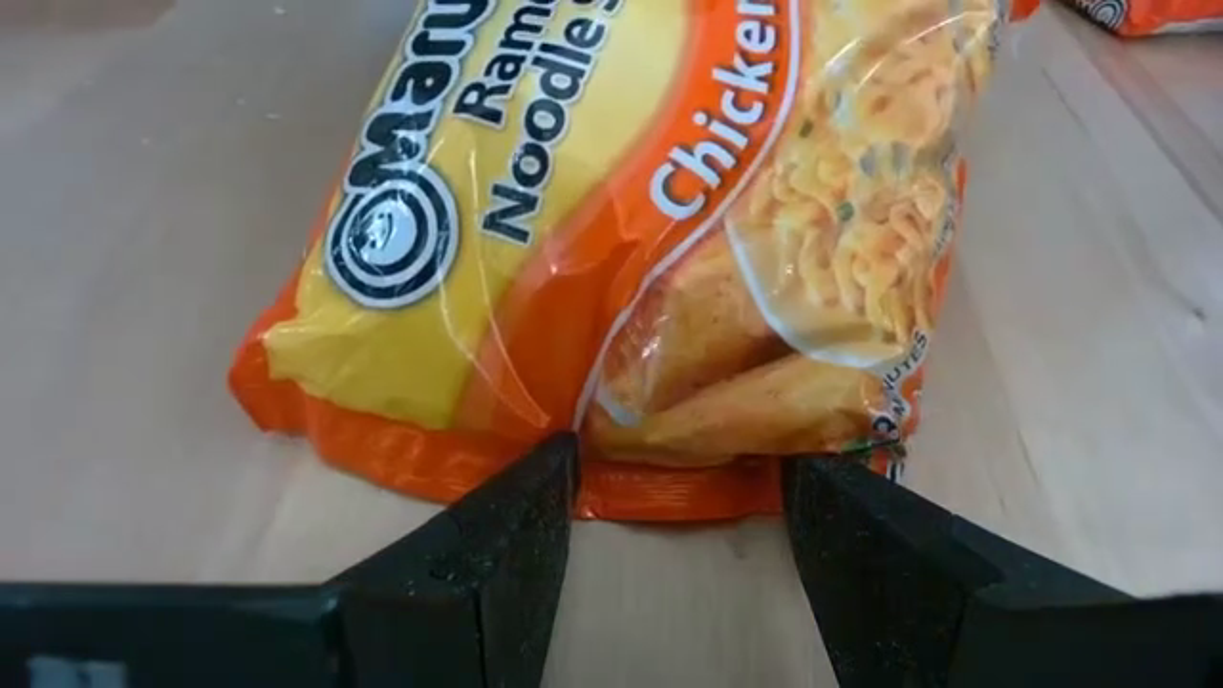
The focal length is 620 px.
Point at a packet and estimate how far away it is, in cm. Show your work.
Pixel: (631, 255)
Endpoints: (304, 259), (948, 259)
Size in pixels = 948 - 304 = 644 px
Actual size ≈ 10.8 cm
Depth = focal length * actual size / size in pixels = 620 * 10.8 / 644 = 10.4 cm
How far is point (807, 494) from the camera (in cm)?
9.3
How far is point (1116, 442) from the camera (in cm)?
12.4
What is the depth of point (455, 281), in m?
0.097
